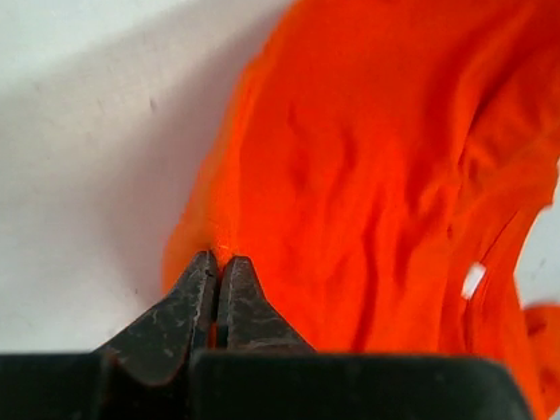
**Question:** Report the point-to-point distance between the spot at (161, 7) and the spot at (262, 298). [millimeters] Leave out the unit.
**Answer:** 282

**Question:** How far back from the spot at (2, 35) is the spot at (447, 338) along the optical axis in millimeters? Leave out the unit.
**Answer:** 126

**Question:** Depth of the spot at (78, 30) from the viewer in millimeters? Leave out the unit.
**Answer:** 315

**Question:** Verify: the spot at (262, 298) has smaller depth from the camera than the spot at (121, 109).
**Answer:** yes

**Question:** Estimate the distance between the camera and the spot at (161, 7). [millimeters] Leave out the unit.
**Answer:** 336

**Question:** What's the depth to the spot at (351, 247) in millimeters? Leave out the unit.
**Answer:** 386

